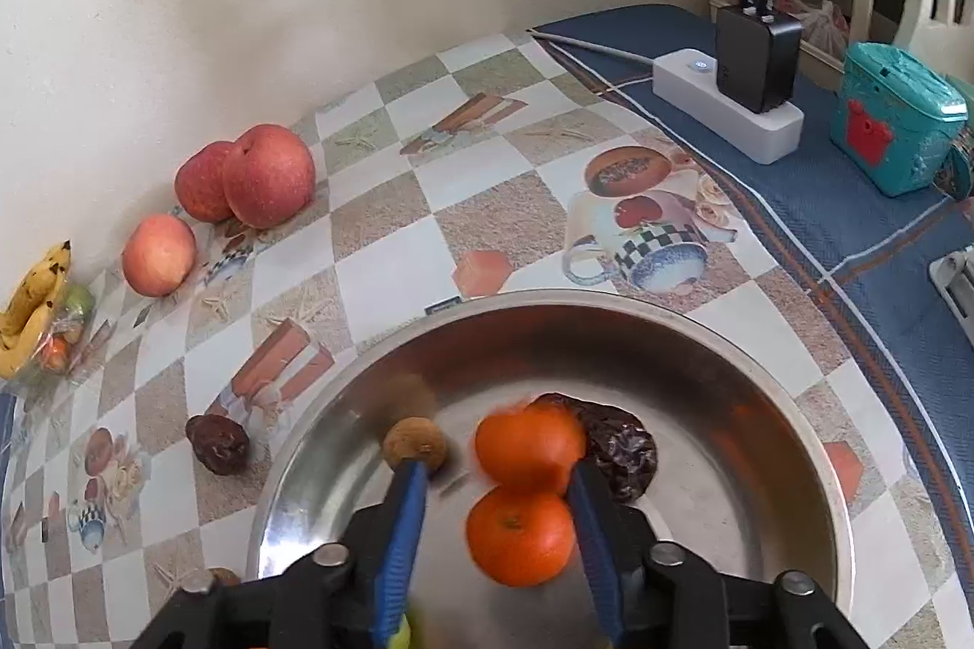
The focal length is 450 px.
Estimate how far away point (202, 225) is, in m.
0.356
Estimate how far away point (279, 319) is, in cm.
24.8
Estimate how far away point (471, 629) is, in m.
0.156
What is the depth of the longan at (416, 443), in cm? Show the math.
Physical size ≈ 2.8 cm
Endpoints: (382, 441), (449, 445)
Size in the image = √((449 - 382)² + (445 - 441)²) = 67 px
Depth = focal length × physical size / size in the image = 450 × 2.8 / 67 = 18.8 cm
